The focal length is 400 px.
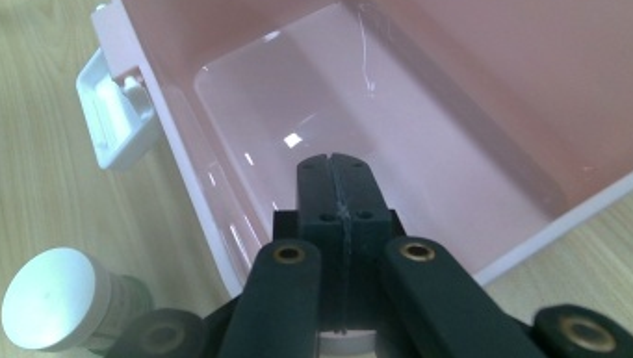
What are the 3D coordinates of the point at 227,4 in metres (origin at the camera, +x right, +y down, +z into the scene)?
(-0.056, -0.109, 0.245)

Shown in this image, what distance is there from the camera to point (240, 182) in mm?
231

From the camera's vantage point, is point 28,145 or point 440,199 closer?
point 440,199

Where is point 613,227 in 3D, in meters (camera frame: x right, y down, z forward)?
(0.145, 0.023, 0.205)

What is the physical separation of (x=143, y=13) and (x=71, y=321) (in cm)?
15.8

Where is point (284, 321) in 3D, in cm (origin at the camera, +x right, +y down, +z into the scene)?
(-0.4, 2.0, 5.7)

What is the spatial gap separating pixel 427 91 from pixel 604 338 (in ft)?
0.678

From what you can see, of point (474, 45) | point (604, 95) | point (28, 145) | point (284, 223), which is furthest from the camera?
point (28, 145)

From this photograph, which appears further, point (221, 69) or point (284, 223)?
point (221, 69)

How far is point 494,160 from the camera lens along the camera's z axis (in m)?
0.224

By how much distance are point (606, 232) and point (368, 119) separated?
0.433 feet

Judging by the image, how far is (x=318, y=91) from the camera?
0.254m

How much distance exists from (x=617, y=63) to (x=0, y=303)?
32.6cm

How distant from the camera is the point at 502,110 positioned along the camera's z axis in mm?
232

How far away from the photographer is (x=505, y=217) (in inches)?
8.31

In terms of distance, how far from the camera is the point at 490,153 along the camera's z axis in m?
0.227

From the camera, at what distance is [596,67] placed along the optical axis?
18.3 cm

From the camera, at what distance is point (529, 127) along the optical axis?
0.737 feet

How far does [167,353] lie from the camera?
0.052 meters

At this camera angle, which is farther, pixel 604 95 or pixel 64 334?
pixel 604 95

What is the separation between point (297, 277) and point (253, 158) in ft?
0.584

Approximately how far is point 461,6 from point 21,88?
0.310 meters

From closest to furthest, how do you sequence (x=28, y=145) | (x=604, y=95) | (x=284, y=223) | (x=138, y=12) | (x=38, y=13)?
(x=284, y=223), (x=604, y=95), (x=138, y=12), (x=28, y=145), (x=38, y=13)
